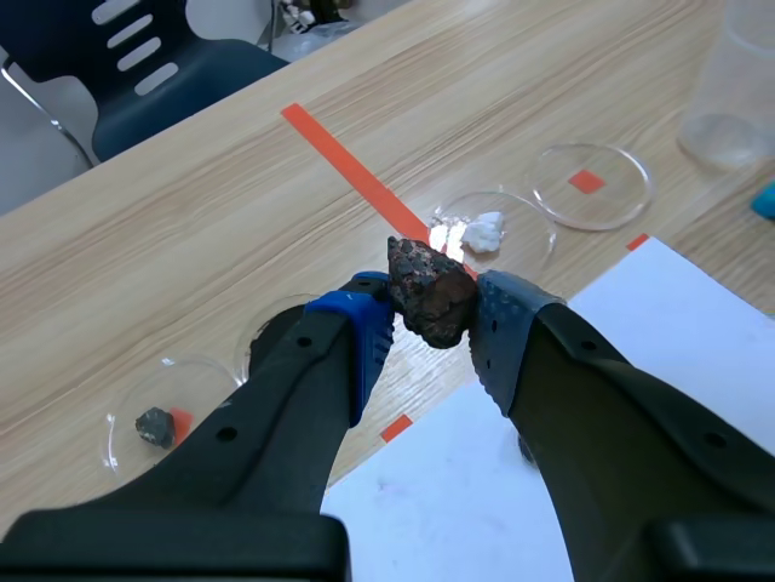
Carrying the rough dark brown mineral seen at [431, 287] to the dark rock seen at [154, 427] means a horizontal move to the left in the frame.
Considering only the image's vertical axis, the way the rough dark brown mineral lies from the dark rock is up.
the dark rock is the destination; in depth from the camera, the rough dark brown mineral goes farther
